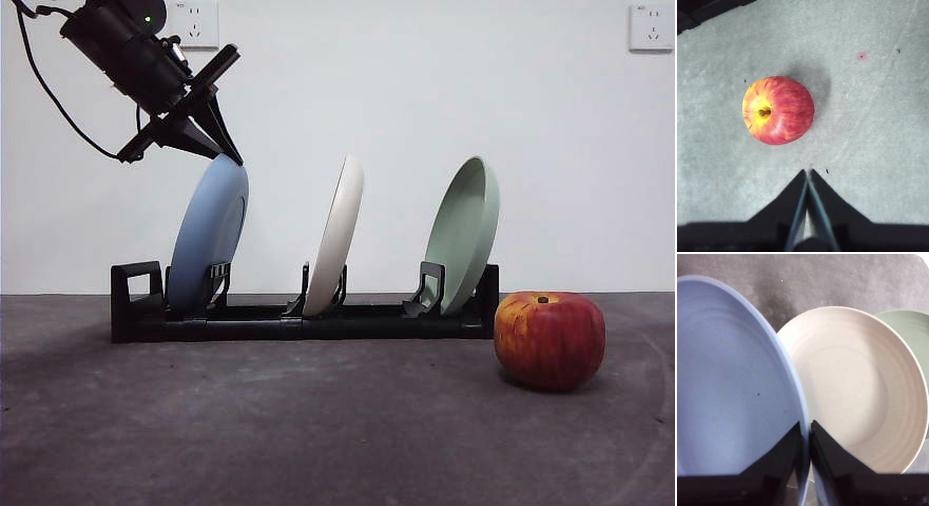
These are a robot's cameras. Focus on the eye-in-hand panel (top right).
Input: how do i move the hand so it points straight at the apple at pixel x=778, y=110, left/right and up/down
Give it in cm. Round it. Use signs: + is right and down.
Output: (-3, +0)
Input: Along the gripper's pointing direction, would the apple at pixel x=778, y=110 lie beyond a 6 cm advance?
Output: Yes
